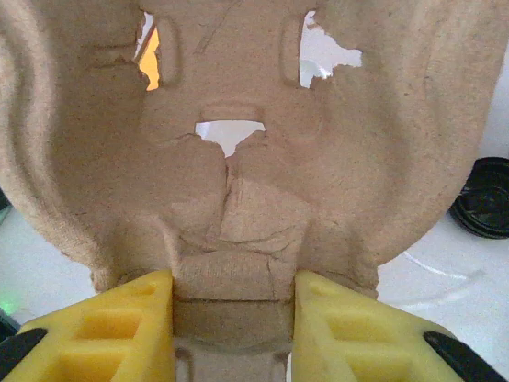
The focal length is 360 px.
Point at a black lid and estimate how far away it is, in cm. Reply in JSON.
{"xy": [492, 199], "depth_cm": 40.3}
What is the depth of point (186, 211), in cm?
9.4
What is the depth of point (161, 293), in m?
0.078
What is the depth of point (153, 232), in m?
0.093
